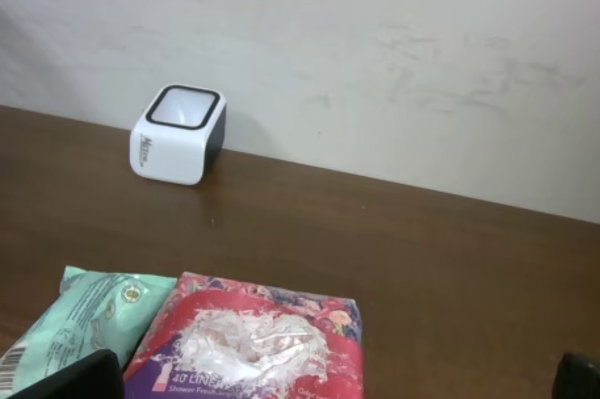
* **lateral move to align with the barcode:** Left by 180 mm.
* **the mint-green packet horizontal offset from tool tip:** Left by 148 mm.
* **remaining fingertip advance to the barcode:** 105 mm.
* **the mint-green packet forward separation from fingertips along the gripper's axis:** 151 mm.
